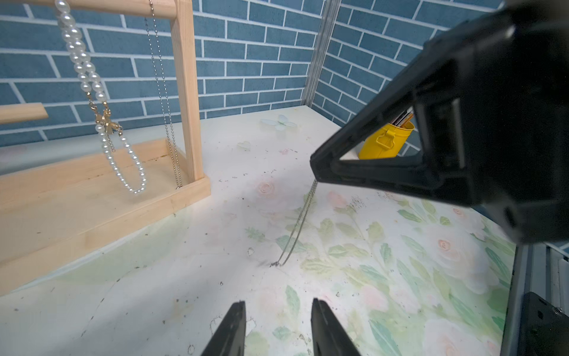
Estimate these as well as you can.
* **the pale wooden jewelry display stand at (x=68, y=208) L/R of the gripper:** Left
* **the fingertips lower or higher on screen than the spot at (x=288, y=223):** Lower
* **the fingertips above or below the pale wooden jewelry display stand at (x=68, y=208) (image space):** Below
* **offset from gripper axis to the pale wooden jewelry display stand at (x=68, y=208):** 0.303 m to the left and 0.062 m down
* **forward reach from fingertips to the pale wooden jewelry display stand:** 0.184 m
